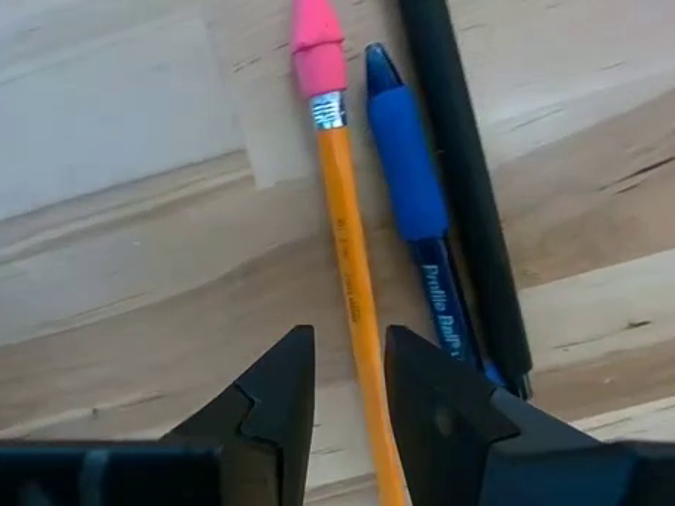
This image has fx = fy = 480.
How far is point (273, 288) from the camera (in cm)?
12.1
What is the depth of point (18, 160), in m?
0.111
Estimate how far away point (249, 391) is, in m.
0.073
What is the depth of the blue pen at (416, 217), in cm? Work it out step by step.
Physical size ~ 1.3 cm
Opposite edges: (394, 224), (446, 208)
Apparent size = sqrt((446 - 394)**2 + (224 - 208)**2) = 54 px
Distance from the camera = focal length * physical size / apparent size = 480 * 1.3 / 54 = 11.6 cm
